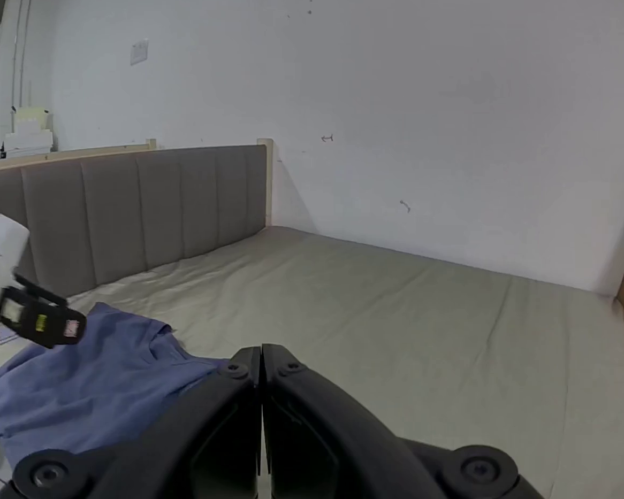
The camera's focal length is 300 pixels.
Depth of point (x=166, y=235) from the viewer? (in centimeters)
84.8 centimeters.
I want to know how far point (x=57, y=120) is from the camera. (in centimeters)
231.1 centimeters.
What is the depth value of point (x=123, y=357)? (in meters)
0.460 meters.
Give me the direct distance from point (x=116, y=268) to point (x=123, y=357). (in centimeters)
35.4 centimeters.
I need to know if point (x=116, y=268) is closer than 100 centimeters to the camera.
Yes.
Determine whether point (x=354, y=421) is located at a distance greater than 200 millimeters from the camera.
No.
